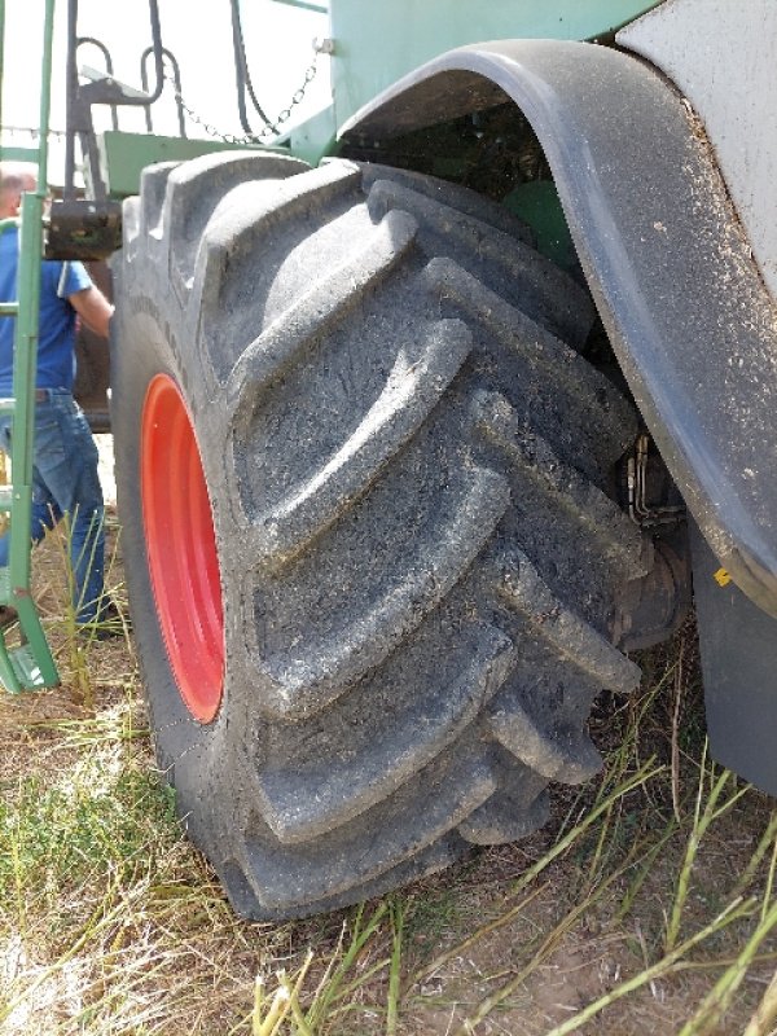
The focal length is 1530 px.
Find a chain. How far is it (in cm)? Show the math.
Position in the image: (262, 132)
Endpoints: (193, 122), (303, 99)
Size in pixels = √((303 - 193)² + (122 - 99)²) = 112 px
True size ≈ 32.9 cm
Distance from the camera = focal length × true size / size in pixels = 1530 × 32.9 / 112 = 449.4 cm
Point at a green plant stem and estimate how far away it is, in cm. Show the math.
Position in the image: (538, 869)
Endpoints: (408, 983), (652, 763)
Size in pixels = √((652 - 408)² + (983 - 763)²) = 329 px
True size ≈ 69.1 cm
Distance from the camera = focal length × true size / size in pixels = 1530 × 69.1 / 329 = 321.3 cm
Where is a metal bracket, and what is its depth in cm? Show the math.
Position in the image: (83, 229)
Endpoints: (45, 238), (121, 222)
Size in pixels = √((121 - 45)² + (238 - 222)²) = 78 px
True size ≈ 21.8 cm
Distance from the camera = focal length × true size / size in pixels = 1530 × 21.8 / 78 = 427.6 cm
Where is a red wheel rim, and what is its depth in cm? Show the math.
Position in the image: (181, 548)
Endpoints: (158, 374), (205, 721)
Size in pixels = √((205 - 158)² + (721 - 374)²) = 350 px
True size ≈ 92.6 cm
Distance from the camera = focal length × true size / size in pixels = 1530 × 92.6 / 350 = 404.8 cm
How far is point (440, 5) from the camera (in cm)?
326.9
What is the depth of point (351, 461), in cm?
280.0
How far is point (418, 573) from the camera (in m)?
2.820
